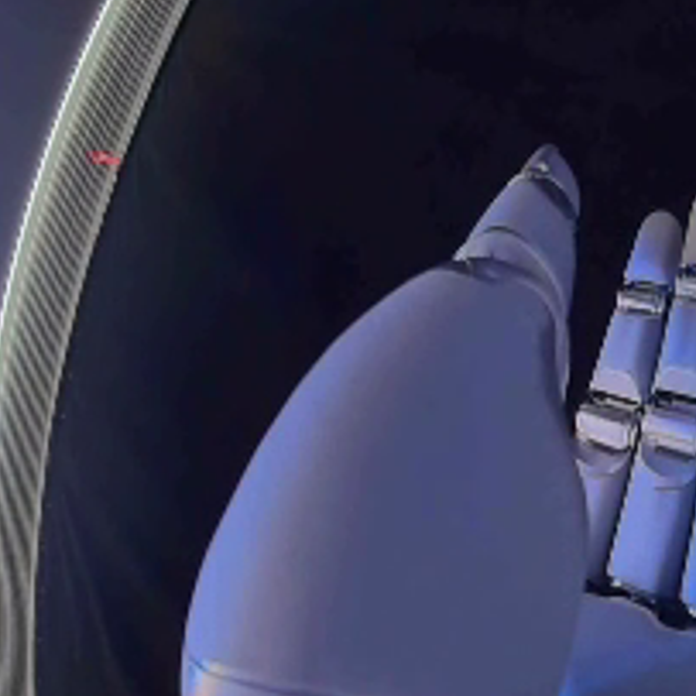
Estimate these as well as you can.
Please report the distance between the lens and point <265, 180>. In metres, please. It's about 0.906 m away.
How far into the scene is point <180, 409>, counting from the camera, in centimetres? Looks like 94.6 cm.
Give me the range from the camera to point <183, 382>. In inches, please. The camera is 37.5 in from point <183, 382>.
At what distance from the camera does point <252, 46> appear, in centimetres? 102.4 cm, roughly.
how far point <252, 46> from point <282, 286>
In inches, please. They're about 20.2 in apart.
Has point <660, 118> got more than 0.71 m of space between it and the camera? no
